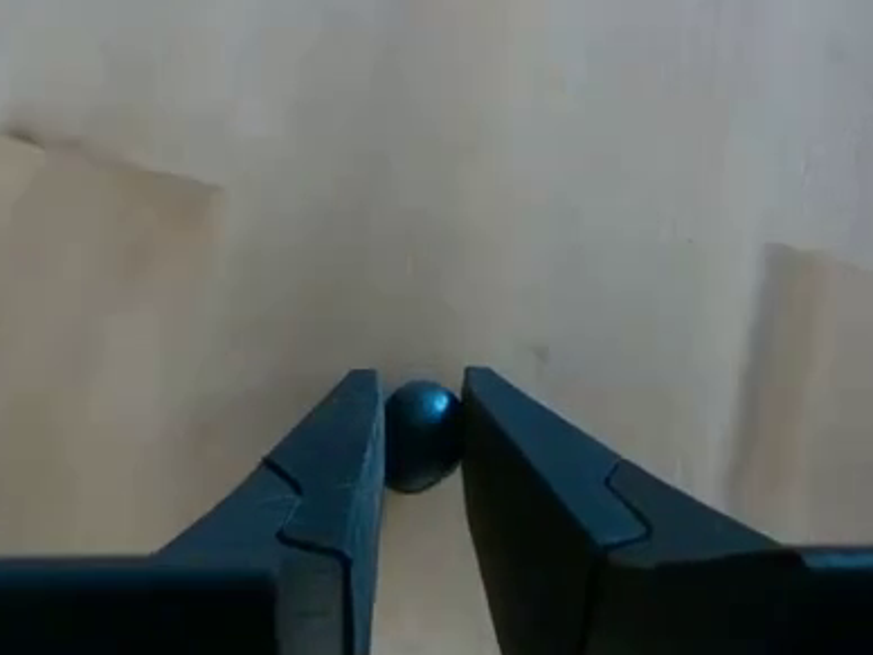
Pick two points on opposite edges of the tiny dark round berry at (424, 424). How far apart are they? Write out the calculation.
Physical size ≈ 1.5 cm
Edges: (424, 381), (424, 489)
Size in the image = 489 - 381 = 108 px
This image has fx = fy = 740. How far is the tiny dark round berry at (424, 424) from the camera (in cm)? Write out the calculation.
Depth = focal length × physical size / size in the image = 740 × 1.5 / 108 = 10.3 cm
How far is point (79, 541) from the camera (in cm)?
11.0
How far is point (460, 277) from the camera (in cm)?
11.8
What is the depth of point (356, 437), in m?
0.081
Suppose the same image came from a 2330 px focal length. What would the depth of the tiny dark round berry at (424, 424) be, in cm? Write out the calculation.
Depth = focal length × physical size / size in the image = 2330 × 1.5 / 108 = 32.4 cm
